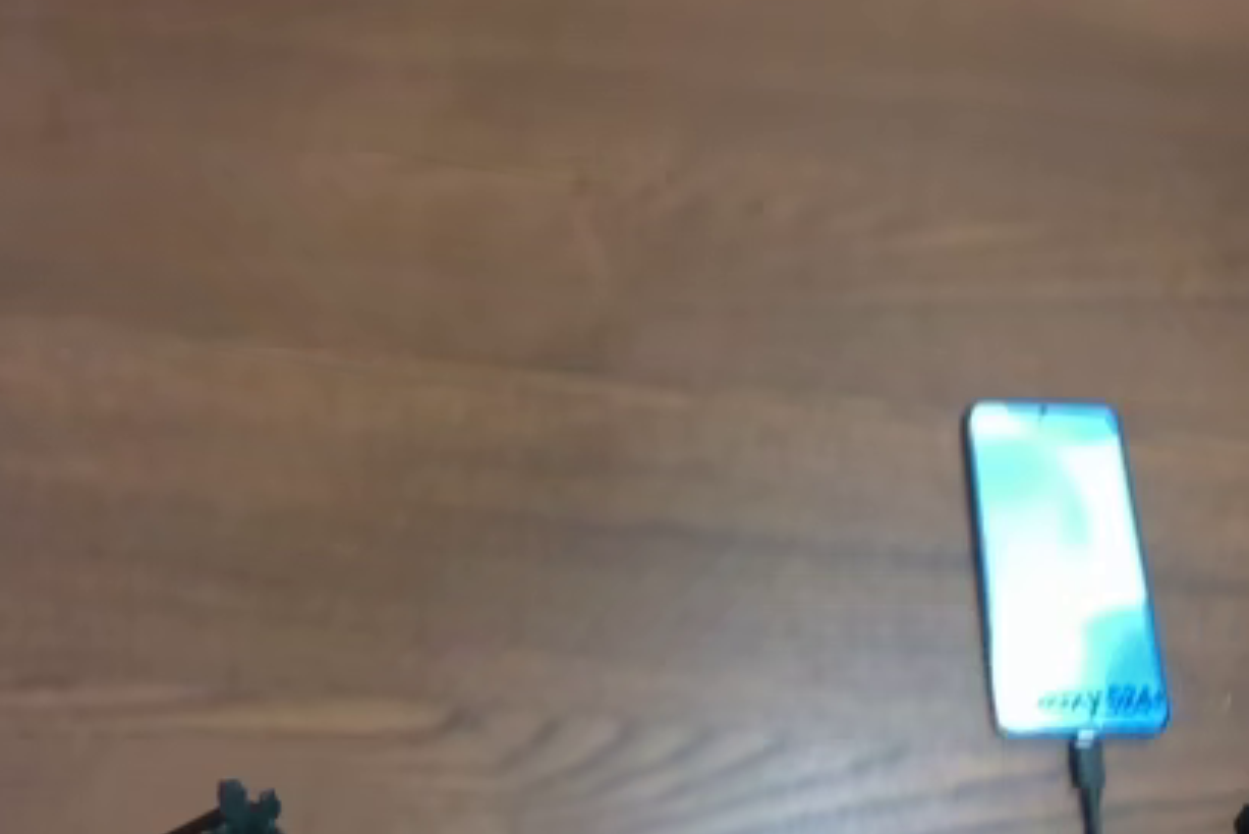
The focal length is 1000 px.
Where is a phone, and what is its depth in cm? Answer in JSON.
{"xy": [1079, 688], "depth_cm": 42.3}
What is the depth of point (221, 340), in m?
0.46
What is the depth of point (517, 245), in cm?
50.0
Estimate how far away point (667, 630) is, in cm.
42.4
